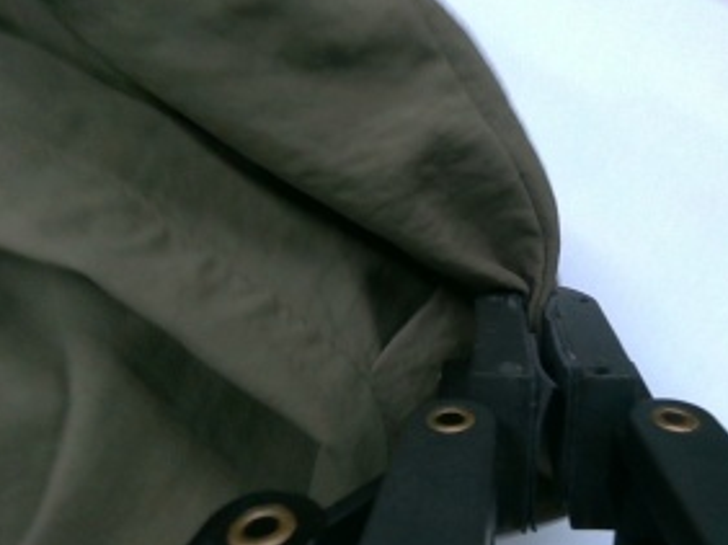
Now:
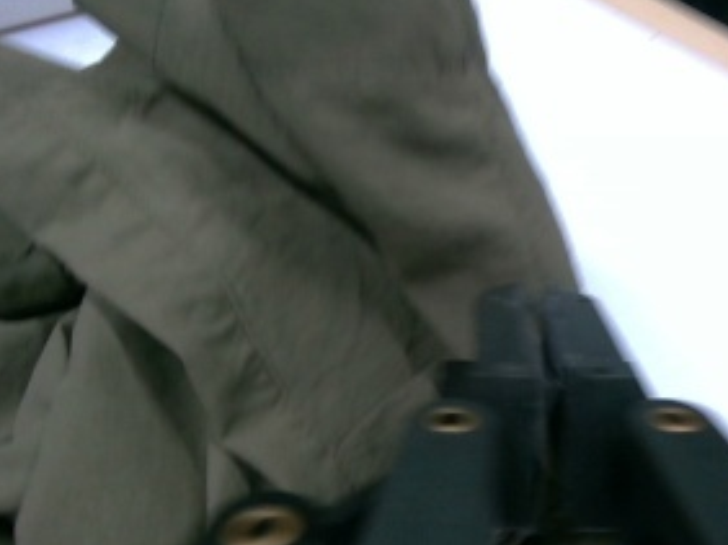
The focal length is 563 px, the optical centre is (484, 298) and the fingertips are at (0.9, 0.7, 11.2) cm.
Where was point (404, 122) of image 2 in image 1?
[298, 23]
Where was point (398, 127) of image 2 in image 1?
[293, 31]
